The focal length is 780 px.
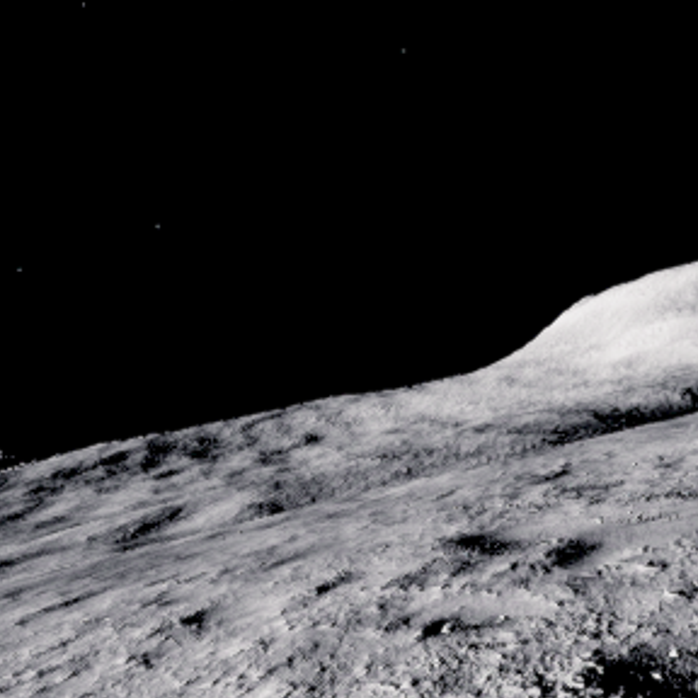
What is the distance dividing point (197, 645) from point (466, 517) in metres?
3.80

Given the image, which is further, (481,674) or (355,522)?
(355,522)

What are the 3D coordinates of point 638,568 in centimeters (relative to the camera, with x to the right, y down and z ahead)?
(148, 113, 372)

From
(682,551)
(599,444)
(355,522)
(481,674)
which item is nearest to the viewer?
(481,674)

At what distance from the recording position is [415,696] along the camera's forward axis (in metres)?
2.81

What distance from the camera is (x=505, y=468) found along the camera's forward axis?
46.2 ft

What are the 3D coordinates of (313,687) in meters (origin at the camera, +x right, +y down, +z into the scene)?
(-0.12, 1.43, 3.26)

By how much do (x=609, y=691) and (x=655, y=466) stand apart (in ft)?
20.7

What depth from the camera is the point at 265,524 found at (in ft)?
51.9

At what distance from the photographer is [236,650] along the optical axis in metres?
4.37

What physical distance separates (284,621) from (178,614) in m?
1.76

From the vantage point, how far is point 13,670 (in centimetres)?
584

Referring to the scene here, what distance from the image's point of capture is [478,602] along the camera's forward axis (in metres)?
3.92

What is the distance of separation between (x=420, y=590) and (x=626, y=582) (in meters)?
1.49

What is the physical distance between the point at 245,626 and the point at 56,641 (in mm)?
2454

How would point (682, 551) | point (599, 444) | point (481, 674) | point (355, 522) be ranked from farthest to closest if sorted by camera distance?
point (599, 444) > point (355, 522) > point (682, 551) > point (481, 674)

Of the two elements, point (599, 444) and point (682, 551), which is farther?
point (599, 444)

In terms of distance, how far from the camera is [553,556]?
460cm

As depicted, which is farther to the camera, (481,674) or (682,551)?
(682,551)

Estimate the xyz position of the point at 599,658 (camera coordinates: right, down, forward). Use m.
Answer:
(0.90, 1.12, 2.64)

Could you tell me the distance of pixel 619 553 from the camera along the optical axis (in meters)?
4.14

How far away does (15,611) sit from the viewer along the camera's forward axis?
9724 millimetres

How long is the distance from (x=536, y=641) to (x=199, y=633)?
9.27 feet
